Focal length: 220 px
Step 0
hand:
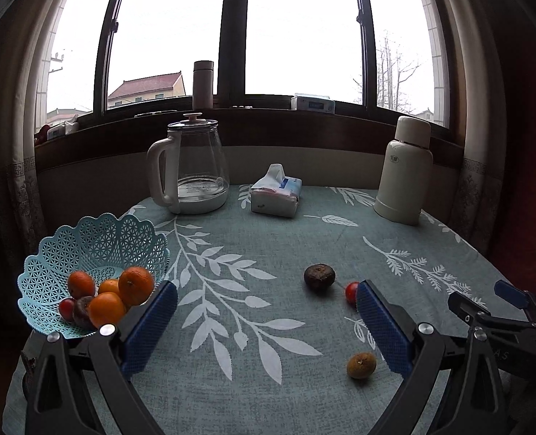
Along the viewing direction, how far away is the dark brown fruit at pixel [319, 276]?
About 0.261m
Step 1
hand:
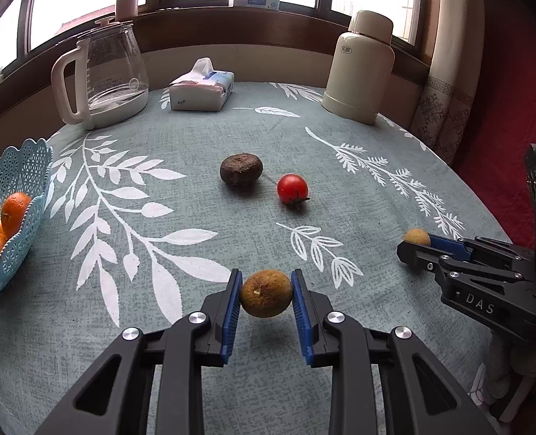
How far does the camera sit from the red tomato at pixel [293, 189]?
About 0.185m
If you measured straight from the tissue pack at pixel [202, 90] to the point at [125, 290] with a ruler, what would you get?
About 0.315m
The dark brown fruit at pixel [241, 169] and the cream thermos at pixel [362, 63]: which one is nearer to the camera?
The dark brown fruit
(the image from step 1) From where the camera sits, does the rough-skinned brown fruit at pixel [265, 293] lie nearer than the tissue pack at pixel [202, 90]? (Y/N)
Y
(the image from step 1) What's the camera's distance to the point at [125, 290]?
About 0.122m
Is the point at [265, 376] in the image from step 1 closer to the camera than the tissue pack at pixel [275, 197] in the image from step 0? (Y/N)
Y
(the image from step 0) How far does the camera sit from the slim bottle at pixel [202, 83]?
About 0.560m
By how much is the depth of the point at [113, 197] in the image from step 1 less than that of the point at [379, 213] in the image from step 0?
0.317m
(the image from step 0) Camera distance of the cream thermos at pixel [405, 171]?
About 0.418m
